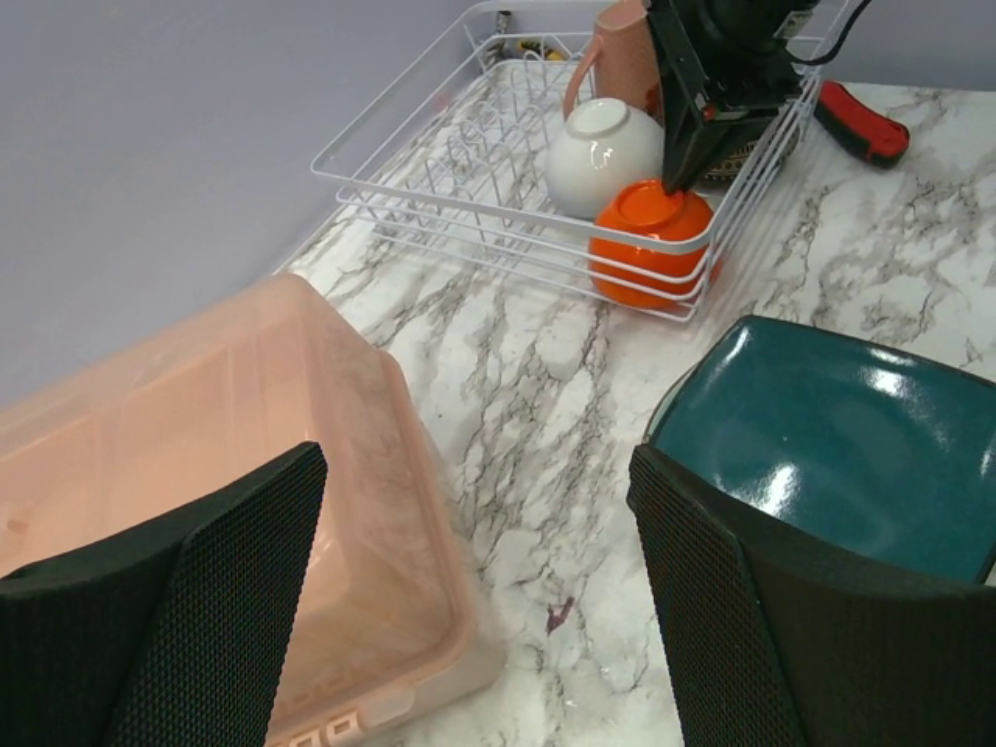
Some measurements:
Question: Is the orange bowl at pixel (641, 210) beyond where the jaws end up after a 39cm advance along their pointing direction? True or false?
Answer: false

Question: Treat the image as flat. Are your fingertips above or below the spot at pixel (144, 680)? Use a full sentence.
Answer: The fingertips appear above the spot at pixel (144, 680) in the image.

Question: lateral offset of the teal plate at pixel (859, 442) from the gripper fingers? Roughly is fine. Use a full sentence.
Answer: The left/right displacement of the teal plate at pixel (859, 442) relative to the tool tip is 22cm right.

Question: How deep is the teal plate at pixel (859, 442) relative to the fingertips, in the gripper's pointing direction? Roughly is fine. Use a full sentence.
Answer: Moving straight along its axis, the tool tip reaches the level of the teal plate at pixel (859, 442) after 12cm.

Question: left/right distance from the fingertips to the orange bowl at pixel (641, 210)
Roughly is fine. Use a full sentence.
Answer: I need to move sideways to line up with the orange bowl at pixel (641, 210), and the move is 11cm right.

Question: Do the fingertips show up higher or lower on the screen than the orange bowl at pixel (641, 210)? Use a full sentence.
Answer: In the picture, the fingertips appear lower than the orange bowl at pixel (641, 210).

